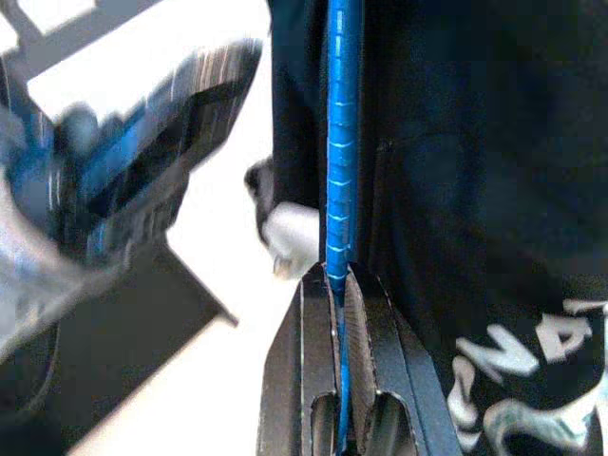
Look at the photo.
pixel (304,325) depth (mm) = 77
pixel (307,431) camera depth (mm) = 61
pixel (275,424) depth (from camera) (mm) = 61
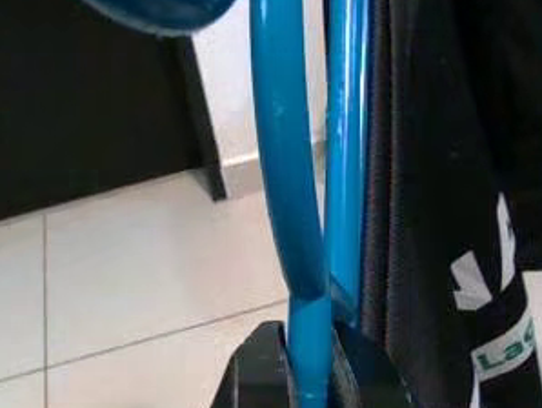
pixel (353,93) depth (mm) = 130
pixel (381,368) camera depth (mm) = 87
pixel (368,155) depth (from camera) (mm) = 130
